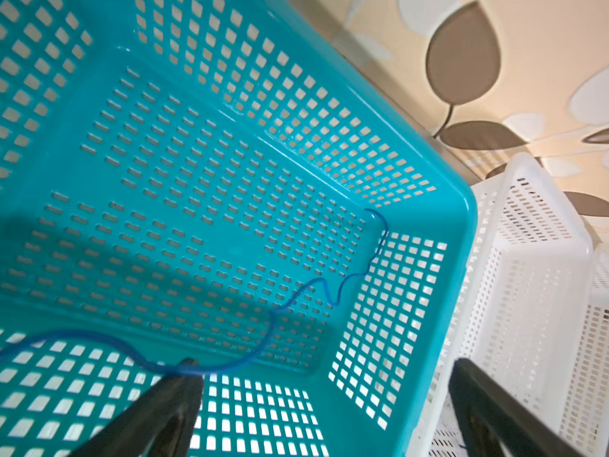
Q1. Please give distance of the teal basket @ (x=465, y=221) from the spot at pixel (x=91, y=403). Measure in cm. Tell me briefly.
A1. The estimated distance from the spot at pixel (x=91, y=403) to the teal basket @ (x=465, y=221) is 29.8 centimeters.

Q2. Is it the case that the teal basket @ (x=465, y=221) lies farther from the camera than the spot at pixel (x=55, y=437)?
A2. Yes.

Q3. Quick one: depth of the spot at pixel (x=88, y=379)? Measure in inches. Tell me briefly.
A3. The distance between the lens and the spot at pixel (x=88, y=379) is 6.8 inches.

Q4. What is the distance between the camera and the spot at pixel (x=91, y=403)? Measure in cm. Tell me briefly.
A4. Seen from the camera, the spot at pixel (x=91, y=403) lies at a depth of 16.3 centimeters.

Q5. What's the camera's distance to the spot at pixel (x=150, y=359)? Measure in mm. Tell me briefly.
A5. The camera is separated from the spot at pixel (x=150, y=359) by 207 millimeters.

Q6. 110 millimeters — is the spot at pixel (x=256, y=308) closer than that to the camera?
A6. No.

